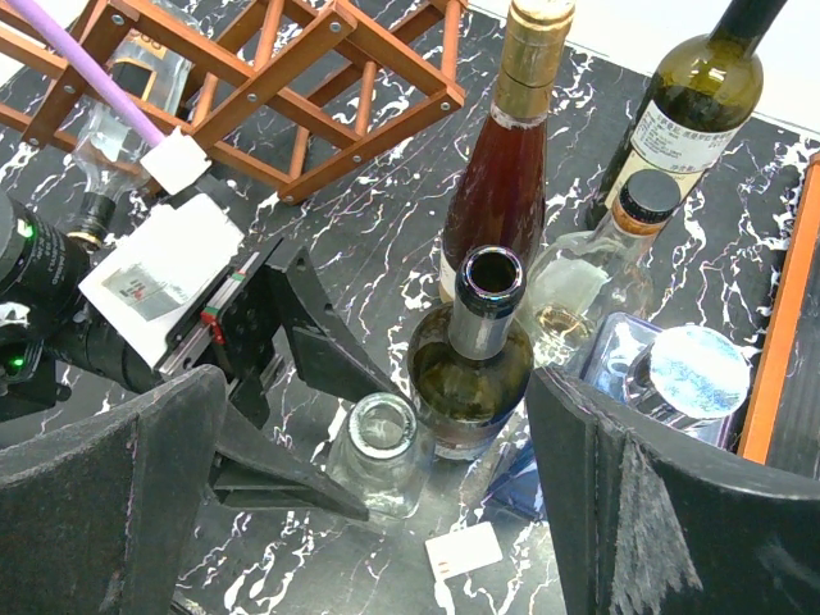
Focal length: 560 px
**If the image were wrongly displayed as its mirror image, which way would one look from the wine bottle at (x=705, y=89) to find the dark green bottle at (x=470, y=351), right or left?**
Right.

**If I put my fingers on the right side of the dark green bottle at (x=470, y=351), from the camera's view, are they between the dark green bottle at (x=470, y=351) and the wine bottle at (x=705, y=89)?**
Yes.

